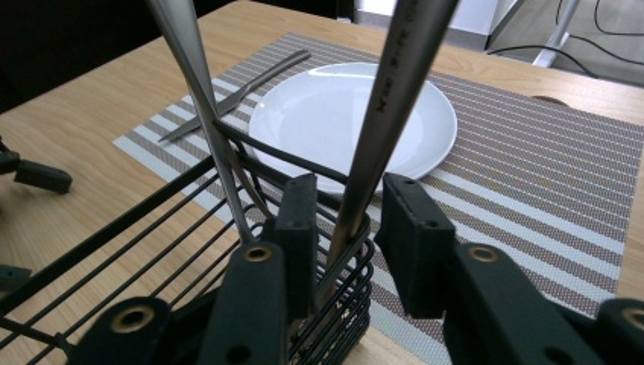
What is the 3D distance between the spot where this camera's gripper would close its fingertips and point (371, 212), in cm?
16.1

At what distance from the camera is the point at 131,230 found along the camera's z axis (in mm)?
278

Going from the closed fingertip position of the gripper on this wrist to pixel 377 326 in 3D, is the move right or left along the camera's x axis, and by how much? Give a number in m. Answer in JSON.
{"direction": "right", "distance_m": 0.027}

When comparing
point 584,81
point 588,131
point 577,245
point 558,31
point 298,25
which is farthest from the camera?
point 558,31

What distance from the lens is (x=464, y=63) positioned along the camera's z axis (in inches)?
16.01

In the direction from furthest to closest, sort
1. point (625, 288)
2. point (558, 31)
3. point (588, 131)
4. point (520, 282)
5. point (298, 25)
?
point (558, 31) > point (298, 25) > point (588, 131) > point (625, 288) > point (520, 282)

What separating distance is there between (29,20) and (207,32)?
0.765 meters

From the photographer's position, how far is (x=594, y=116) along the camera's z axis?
32.1 centimetres

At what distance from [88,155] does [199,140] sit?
4.73 inches

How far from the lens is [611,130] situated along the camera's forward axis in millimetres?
307

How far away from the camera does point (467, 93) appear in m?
0.362

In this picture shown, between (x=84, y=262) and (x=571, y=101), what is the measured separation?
480 mm

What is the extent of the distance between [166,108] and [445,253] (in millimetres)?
401

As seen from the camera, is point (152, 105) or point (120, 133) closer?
point (120, 133)

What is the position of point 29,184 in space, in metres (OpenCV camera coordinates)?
(-0.265, 0.002, 0.298)

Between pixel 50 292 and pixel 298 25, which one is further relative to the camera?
pixel 298 25

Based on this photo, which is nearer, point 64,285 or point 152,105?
point 64,285

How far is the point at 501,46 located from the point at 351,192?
181.0 cm

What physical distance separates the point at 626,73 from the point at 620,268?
62.69 inches

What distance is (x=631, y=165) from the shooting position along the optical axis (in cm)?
27.7

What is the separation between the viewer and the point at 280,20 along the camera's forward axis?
541mm

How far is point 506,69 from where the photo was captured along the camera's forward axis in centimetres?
39.0

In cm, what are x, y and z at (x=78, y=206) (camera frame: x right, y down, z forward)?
(-22.5, 2.2, 30.3)

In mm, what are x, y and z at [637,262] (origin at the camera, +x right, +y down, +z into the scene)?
(214, 54, 223)

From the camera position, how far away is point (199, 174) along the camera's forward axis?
150 mm

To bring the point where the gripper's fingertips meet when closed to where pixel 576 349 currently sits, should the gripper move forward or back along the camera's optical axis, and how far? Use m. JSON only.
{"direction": "back", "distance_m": 0.065}

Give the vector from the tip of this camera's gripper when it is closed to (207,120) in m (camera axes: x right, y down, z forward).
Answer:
(-0.057, -0.033, 0.028)
